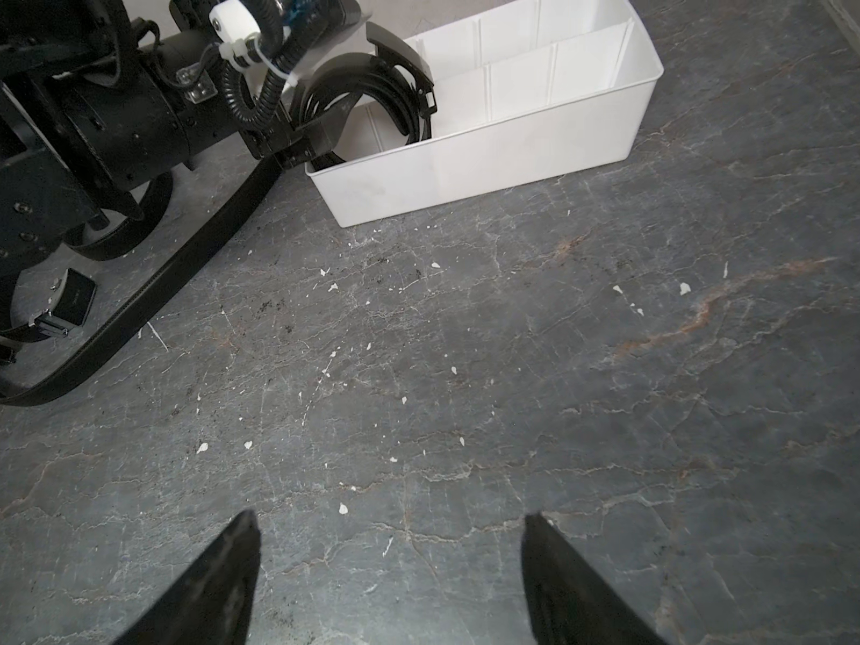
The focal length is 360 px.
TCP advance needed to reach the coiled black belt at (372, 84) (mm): 287
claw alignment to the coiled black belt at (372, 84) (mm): 23 to the left / 119 up
